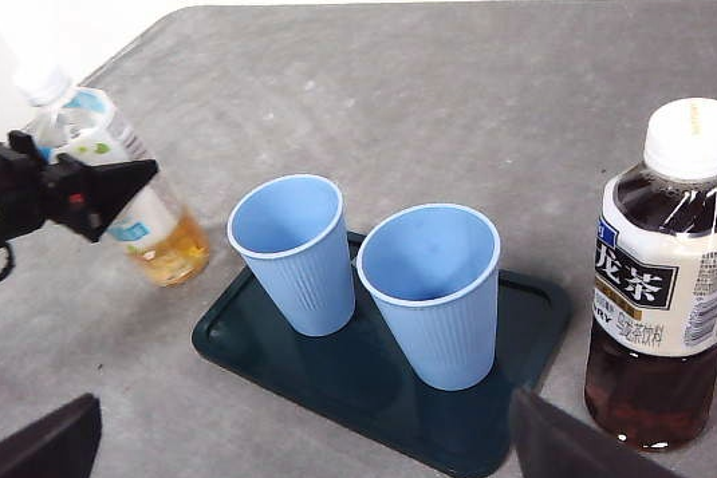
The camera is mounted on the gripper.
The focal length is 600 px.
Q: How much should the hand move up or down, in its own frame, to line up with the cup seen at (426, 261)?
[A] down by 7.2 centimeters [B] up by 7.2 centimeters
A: A
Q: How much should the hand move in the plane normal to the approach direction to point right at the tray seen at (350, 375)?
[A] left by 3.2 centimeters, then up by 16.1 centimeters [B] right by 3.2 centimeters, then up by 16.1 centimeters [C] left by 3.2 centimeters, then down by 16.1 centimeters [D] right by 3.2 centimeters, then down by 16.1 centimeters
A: D
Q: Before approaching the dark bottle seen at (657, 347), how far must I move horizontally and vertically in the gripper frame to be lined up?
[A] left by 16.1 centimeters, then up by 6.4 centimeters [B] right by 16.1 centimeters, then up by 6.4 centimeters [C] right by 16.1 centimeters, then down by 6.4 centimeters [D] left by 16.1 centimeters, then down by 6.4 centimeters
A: C
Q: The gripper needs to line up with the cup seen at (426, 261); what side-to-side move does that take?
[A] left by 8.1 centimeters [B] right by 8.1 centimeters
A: B
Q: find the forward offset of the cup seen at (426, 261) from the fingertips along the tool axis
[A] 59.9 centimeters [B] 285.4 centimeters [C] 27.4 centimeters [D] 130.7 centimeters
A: C
